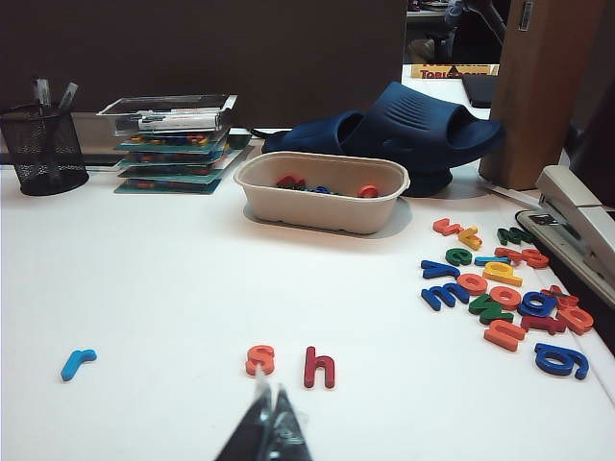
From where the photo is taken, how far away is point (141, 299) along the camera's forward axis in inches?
14.67

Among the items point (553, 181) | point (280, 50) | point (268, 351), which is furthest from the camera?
point (280, 50)

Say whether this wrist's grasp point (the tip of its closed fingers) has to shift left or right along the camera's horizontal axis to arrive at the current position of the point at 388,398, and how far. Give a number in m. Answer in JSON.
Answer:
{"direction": "right", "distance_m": 0.057}

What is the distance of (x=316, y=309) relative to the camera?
1.166ft

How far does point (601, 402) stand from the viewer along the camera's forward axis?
272 millimetres

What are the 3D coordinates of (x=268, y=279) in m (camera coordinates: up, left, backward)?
(-0.046, 0.040, -0.393)

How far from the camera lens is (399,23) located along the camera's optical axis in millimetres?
628

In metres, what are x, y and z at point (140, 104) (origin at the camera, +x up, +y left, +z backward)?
(0.183, 0.253, -0.644)

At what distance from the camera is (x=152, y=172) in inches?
22.85

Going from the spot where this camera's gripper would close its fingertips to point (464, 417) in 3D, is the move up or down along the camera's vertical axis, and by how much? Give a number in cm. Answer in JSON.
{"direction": "down", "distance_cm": 7.7}

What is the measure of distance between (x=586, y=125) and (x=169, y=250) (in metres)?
0.511

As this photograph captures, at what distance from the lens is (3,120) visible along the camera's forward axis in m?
0.523

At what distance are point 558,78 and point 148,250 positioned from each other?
1.560 feet

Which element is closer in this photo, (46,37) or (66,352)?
(66,352)

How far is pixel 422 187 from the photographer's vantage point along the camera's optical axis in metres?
0.531

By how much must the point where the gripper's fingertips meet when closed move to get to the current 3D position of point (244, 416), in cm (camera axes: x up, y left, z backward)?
(-7.6, 3.3, -17.0)

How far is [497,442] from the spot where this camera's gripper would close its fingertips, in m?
0.210

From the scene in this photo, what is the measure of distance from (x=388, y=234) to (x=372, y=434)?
23.6 centimetres

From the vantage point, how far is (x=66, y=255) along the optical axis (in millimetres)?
434

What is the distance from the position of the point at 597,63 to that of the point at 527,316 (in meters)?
0.377

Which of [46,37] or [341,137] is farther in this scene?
[46,37]

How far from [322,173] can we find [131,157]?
0.264 meters

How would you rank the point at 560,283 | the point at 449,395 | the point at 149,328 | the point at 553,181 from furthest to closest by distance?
the point at 553,181 → the point at 560,283 → the point at 149,328 → the point at 449,395

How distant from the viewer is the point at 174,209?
0.521m

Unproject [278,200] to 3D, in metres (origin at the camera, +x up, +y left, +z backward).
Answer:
(0.030, 0.036, -0.456)

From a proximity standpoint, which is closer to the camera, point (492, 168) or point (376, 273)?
point (376, 273)

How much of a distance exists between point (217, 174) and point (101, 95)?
30.7 cm
